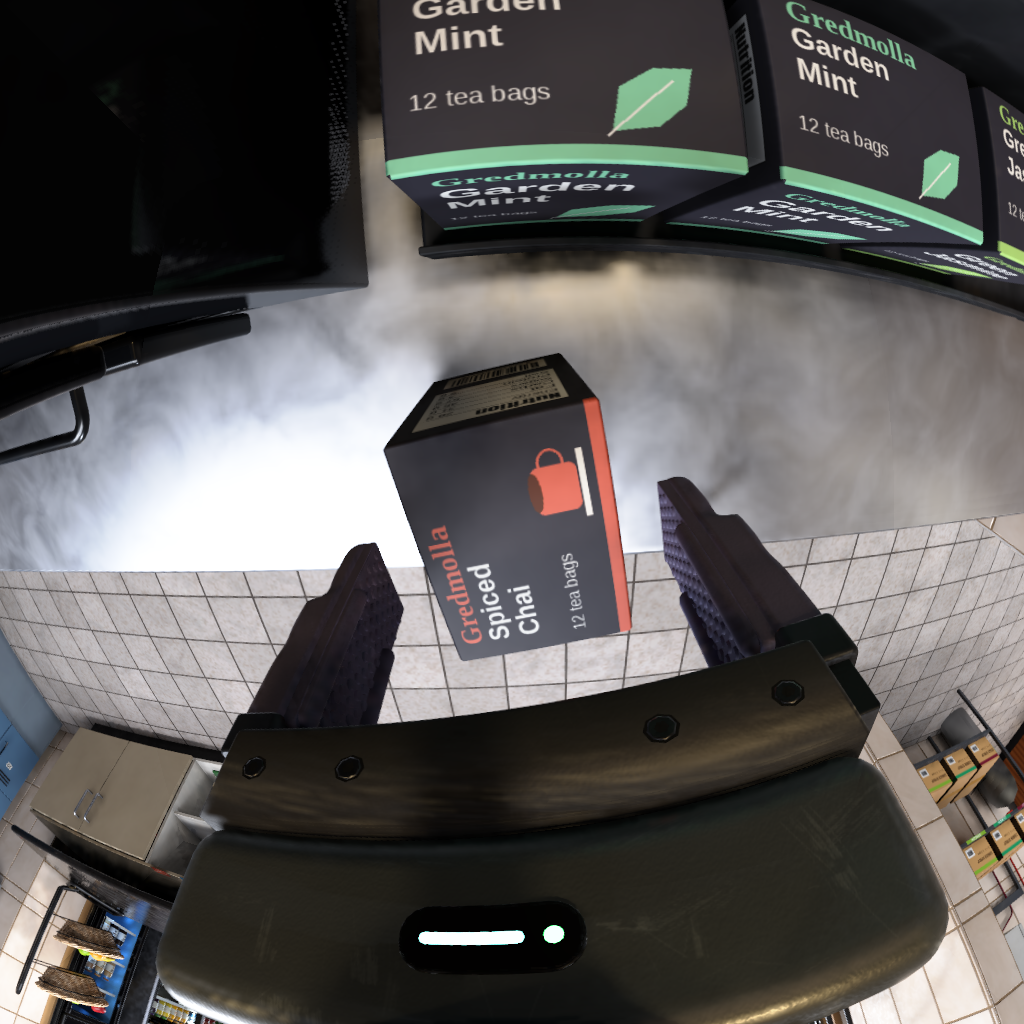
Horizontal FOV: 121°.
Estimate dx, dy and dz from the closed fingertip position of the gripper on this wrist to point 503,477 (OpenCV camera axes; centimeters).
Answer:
(-0.6, -2.2, -0.7)

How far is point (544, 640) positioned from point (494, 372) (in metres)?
0.12

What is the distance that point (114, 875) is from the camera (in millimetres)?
1382

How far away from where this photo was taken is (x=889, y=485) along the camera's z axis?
261 mm

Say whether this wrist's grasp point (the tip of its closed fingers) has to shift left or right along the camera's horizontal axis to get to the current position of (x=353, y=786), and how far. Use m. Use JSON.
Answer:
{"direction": "left", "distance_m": 0.025}

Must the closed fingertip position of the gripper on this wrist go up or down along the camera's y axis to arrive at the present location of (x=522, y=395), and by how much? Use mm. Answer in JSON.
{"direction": "up", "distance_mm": 51}

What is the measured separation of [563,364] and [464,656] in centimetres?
12.4

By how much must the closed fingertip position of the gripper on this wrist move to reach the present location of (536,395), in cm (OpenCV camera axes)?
(0.5, -5.0, 0.1)

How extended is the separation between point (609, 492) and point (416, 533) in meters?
0.06

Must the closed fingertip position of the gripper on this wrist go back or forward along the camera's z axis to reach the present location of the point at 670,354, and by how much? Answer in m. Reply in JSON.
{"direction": "forward", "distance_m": 0.077}

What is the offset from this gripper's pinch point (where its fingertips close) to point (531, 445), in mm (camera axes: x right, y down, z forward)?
(2, -31, -11)

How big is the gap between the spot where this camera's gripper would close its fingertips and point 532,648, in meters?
0.04

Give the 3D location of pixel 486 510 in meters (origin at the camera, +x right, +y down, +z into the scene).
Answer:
(-0.008, 0.000, 0.151)

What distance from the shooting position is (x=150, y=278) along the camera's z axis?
0.209 ft

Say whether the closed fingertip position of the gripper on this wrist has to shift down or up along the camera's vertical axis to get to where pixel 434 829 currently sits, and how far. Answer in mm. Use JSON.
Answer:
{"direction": "down", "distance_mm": 26}

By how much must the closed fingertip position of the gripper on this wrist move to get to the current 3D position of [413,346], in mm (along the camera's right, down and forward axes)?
(-52, -94, 75)

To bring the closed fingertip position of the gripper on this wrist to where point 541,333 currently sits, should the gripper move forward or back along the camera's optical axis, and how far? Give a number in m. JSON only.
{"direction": "forward", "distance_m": 0.073}

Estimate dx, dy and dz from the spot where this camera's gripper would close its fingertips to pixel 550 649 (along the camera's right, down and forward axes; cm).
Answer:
(11.9, 42.3, 134.3)

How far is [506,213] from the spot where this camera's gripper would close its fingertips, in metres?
0.12

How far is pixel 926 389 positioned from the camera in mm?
231
